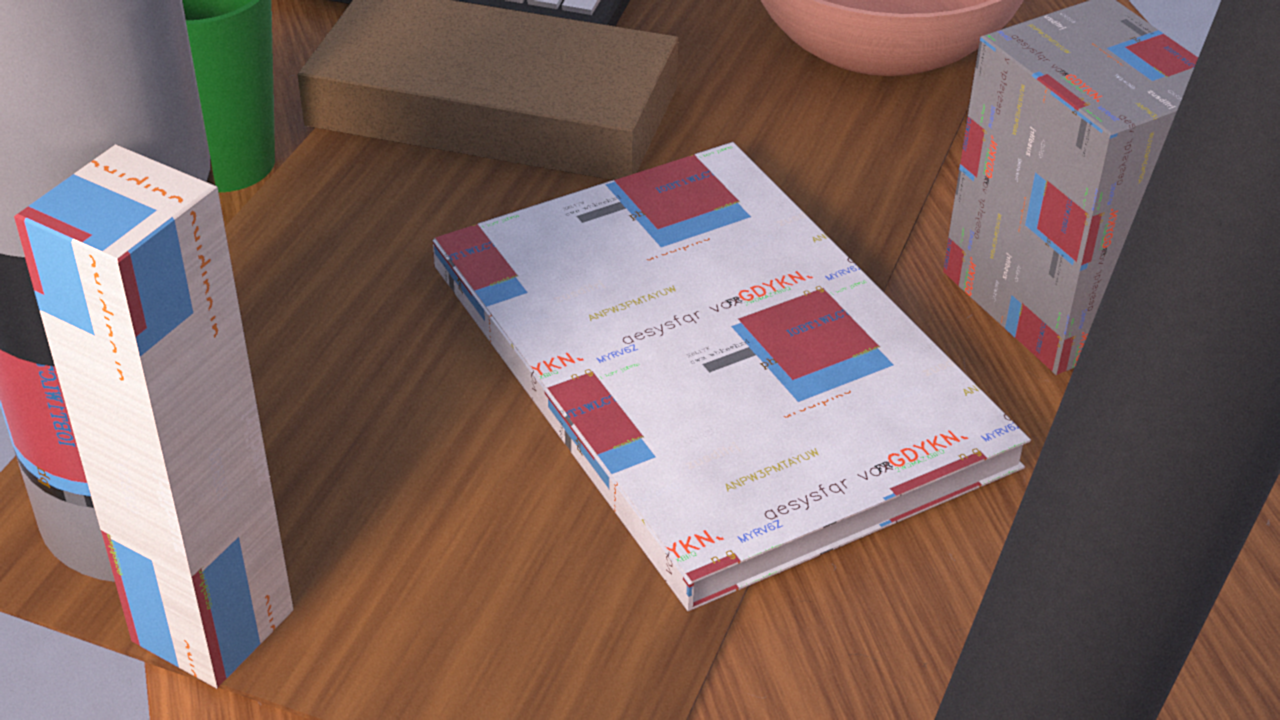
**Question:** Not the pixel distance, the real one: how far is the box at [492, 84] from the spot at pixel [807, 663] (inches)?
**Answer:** 13.6 in

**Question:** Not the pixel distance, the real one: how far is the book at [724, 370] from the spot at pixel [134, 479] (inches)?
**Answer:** 10.1 in

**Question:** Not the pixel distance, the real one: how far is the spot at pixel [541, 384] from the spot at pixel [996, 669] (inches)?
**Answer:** 14.7 in

